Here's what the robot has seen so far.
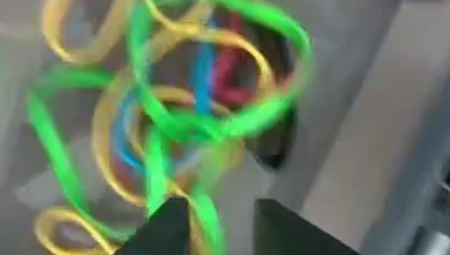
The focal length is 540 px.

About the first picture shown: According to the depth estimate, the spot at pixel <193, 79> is 18.8 centimetres from the camera.
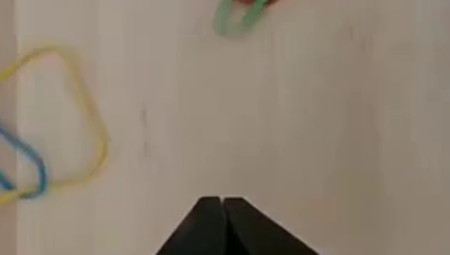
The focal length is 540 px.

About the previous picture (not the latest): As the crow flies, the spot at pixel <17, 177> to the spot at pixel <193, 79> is 7.8 centimetres.
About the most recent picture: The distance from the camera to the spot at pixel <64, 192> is 28.1 centimetres.
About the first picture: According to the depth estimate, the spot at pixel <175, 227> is 8.8 centimetres from the camera.
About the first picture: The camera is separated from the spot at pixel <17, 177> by 19.9 centimetres.
